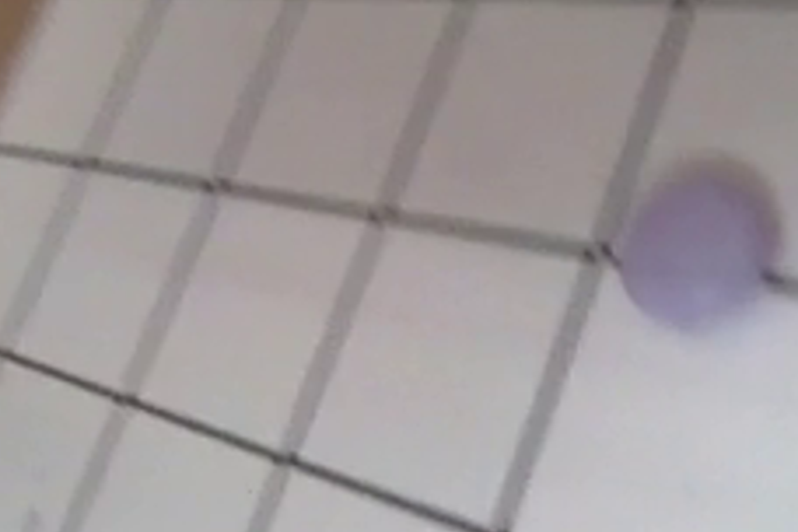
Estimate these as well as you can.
1. How wide is the lilac earbud at pixel (701,243), so I know how far to open the claw?
a: 2.1 in
b: 1.2 in
a
